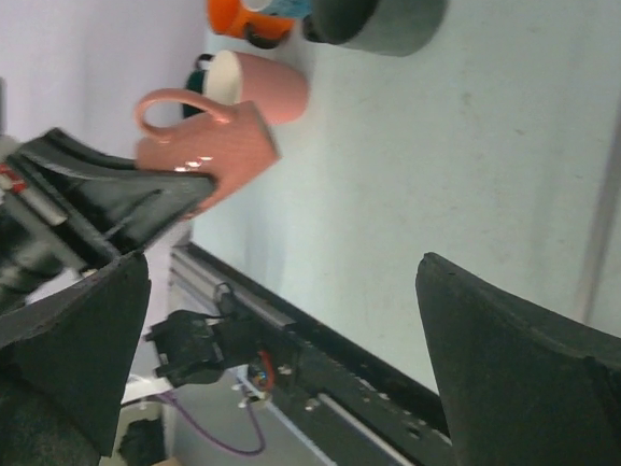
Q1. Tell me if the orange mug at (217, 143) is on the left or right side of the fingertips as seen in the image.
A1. Left

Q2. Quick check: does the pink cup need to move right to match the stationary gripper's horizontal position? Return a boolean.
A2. True

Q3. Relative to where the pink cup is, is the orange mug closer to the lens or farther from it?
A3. Closer

